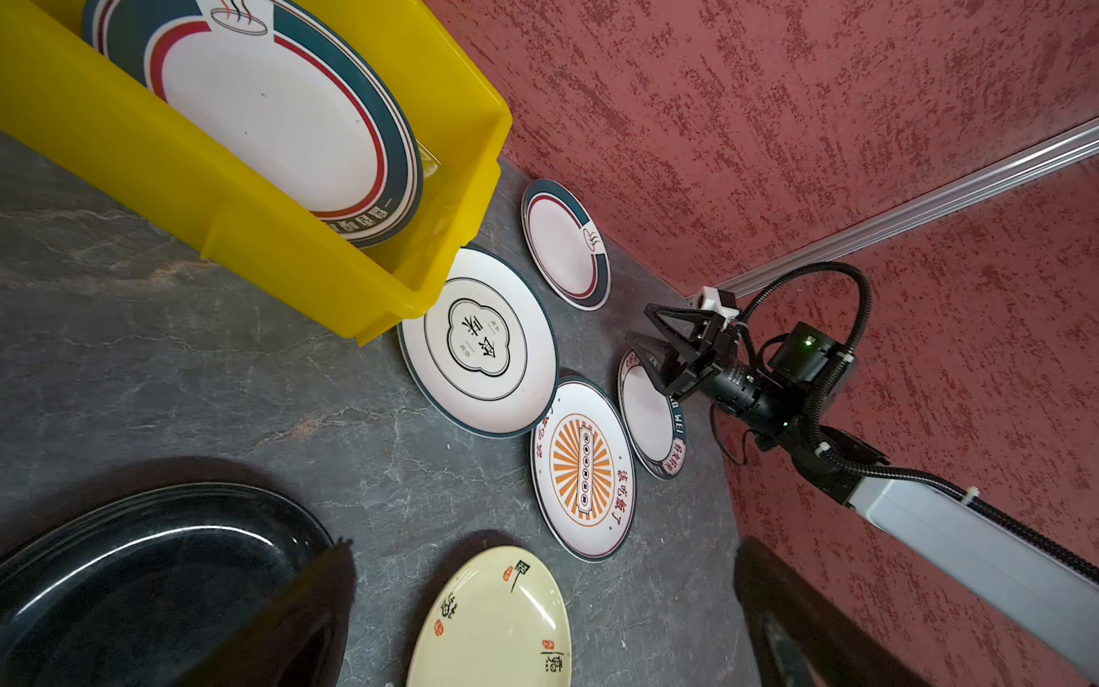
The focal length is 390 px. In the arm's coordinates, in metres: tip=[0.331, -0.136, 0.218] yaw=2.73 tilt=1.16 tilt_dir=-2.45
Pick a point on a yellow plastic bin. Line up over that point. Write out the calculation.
Yellow plastic bin: at (109, 127)
Spot straight below the gripper: (284, 567)
Error right in the image ≈ -0.132 m
Error up in the image ≈ 0.162 m
Image right, in the arm's axes = (cos(yaw), sin(yaw)) = (cos(2.73), sin(2.73)) = (-0.916, 0.400)
Image up, in the arm's axes = (-sin(yaw), cos(yaw)) = (-0.400, -0.916)
Move = error right × image right + error up × image up = -0.132 × (-0.916, 0.400) + 0.162 × (-0.400, -0.916) = (0.056, -0.201) m
Target = tip + move = (0.331, -0.136) + (0.056, -0.201) = (0.387, -0.337) m
Length of the move = √(0.056² + (-0.201)²) = 0.209 m
Lined up before moving (within 0.02 m)? 0.209 ≥ 0.02, so no
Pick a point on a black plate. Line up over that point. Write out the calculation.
Black plate: at (127, 592)
Spot straight below the gripper: (284, 567)
Error right in the image ≈ -0.060 m
Error up in the image ≈ -0.009 m
Image right, in the arm's axes = (cos(yaw), sin(yaw)) = (cos(2.73), sin(2.73)) = (-0.916, 0.400)
Image up, in the arm's axes = (-sin(yaw), cos(yaw)) = (-0.400, -0.916)
Move = error right × image right + error up × image up = -0.060 × (-0.916, 0.400) + (-0.009) × (-0.400, -0.916) = (0.059, -0.016) m
Target = tip + move = (0.331, -0.136) + (0.059, -0.016) = (0.390, -0.152) m
Length of the move = √(0.059² + (-0.016)²) = 0.061 m
Lined up before moving (within 0.02 m)? 0.061 ≥ 0.02, so no
